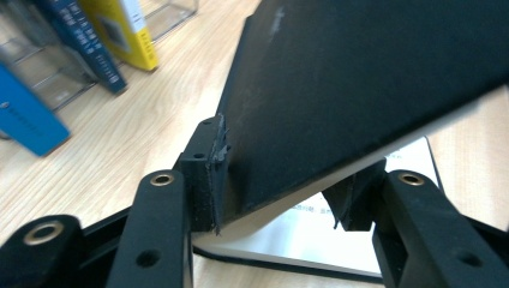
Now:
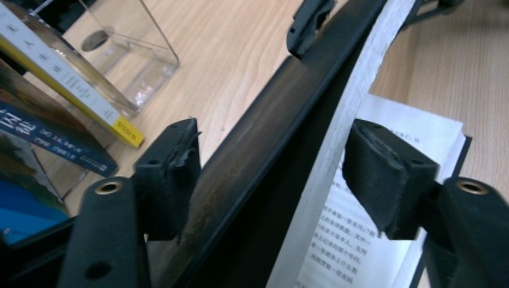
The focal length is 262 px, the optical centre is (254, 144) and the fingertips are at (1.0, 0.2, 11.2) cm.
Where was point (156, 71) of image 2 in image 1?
[171, 14]
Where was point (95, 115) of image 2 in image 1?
[123, 15]
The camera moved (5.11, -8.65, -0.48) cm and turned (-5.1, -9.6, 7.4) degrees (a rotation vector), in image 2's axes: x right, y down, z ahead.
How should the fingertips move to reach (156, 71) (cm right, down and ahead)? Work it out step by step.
Same point in image 1: (171, 14)
Lens distortion: small
With the camera's turn undone = (171, 14) rotated by (5.1, 9.6, -7.4) degrees = (197, -1)
Parallax in y = -1 - 71 = -72 px
Pixels from centre = -1 - 144 = -145 px
Depth = (focal length × move down - pixels from centre × move ahead) / parallax = (262 × (-8.65) - (-145) × (-0.48)) / (-72) = (-2266.3 - 69.6) / (-72) = -2335.9 / (-72) = 32.4 cm
Right of the camera = (x - centre x) × depth / focal length = (156 - 254) × 32.4 / 262 = -12.1 cm
Down from the camera = (y - centre y) × depth / focal length = (71 - 144) × 32.4 / 262 = -9.0 cm
Offset = (right, down, depth) - fingertips = (-12.1, -9.0, 32.4) - (1.0, 0.2, 11.2) = (-13.1, -9.2, 21.2) cm
Between the fingers? no
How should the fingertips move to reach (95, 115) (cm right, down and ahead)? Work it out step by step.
Same point in image 1: (123, 15)
Lens distortion: small
With the camera's turn undone = (123, 15) rotated by (5.1, 9.6, -7.4) degrees = (153, 10)
Parallax in y = 10 - 115 = -105 px
Pixels from centre = 10 - 144 = -134 px
Depth = (focal length × move down - pixels from centre × move ahead) / parallax = (262 × (-8.65) - (-134) × (-0.48)) / (-105) = (-2266.3 - 64.32) / (-105) = -2330.62 / (-105) = 22.2 cm
Right of the camera = (x - centre x) × depth / focal length = (95 - 254) × 22.2 / 262 = -13.5 cm
Down from the camera = (y - centre y) × depth / focal length = (115 - 144) × 22.2 / 262 = -2.5 cm
Offset = (right, down, depth) - fingertips = (-13.5, -2.5, 22.2) - (1.0, 0.2, 11.2) = (-14.5, -2.7, 11.0) cm
Between the fingers? no
